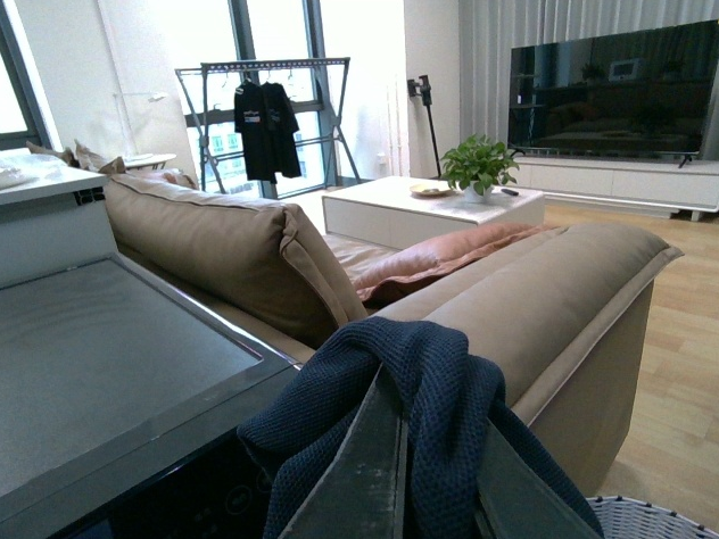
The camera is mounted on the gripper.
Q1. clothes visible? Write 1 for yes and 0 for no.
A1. 1

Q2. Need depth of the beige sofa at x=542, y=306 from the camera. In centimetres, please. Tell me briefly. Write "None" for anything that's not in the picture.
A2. From the viewpoint of this photo, the beige sofa at x=542, y=306 is 71.6 centimeters away.

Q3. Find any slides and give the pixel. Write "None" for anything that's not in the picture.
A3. None

